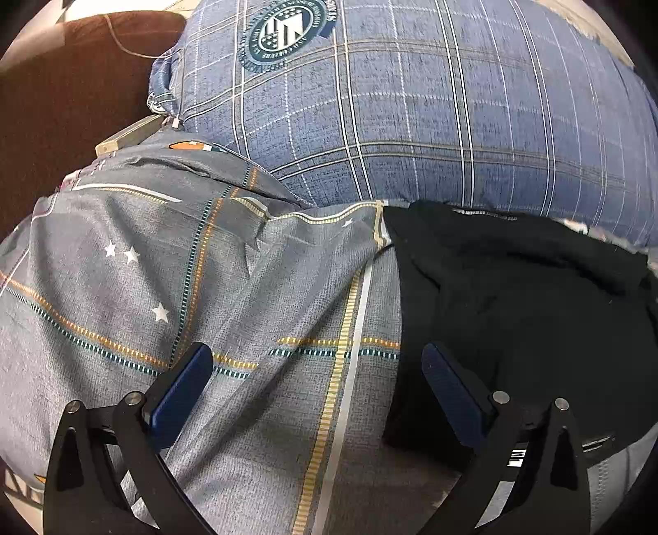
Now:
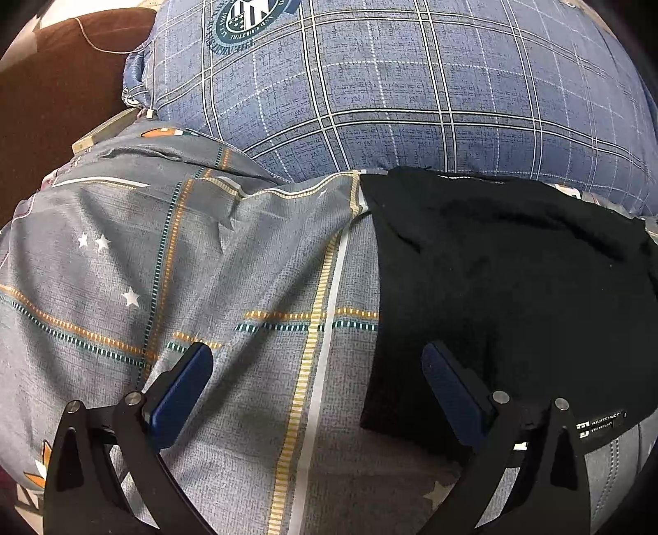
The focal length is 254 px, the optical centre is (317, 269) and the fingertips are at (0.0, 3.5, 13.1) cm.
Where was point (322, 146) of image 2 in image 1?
[347, 174]
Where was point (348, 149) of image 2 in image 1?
[372, 179]
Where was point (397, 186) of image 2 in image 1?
[418, 221]
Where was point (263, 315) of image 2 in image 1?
[298, 342]
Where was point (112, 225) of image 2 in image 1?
[141, 237]
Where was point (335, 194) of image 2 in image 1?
[360, 225]
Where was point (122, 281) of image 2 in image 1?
[152, 296]
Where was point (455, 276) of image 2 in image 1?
[469, 311]
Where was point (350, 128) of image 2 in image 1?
[376, 159]
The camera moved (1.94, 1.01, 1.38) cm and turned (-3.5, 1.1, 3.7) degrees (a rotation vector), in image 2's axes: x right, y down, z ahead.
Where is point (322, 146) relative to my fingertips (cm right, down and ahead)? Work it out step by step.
In image 1: (347, 174)
Lens distortion: too large to triangulate
Depth ≈ 30.2 cm
Right of the camera ≈ 0.6 cm
Down from the camera ≈ -16.0 cm
Offset = (right, down, depth) − fingertips = (0.6, -16.0, 30.2) − (0.0, 3.5, 13.1) = (0.6, -19.5, 17.1) cm
Between the fingers? no
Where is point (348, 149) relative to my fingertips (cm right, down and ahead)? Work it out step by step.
In image 1: (372, 179)
Lens distortion: small
Corrected for the turn = (372, 179) rotated by (3.5, -1.1, -3.7) degrees = (362, 158)
Disparity in x = 362 − 348 = 14 px
Pixels from centre = 362 − 317 = 45 px
Depth = (focal length × move right − pixels from centre × move ahead) / disparity = (254 × 1.94 − 45 × 1.38) / 14 = (492.76 − 62.1) / 14 = 430.66 / 14 = 30.8 cm
Right of the camera ≈ 4.1 cm
Down from the camera ≈ -15.9 cm
Offset = (right, down, depth) − fingertips = (4.1, -15.9, 30.8) − (0.0, 3.5, 13.1) = (4.1, -19.4, 17.7) cm
Between the fingers? no
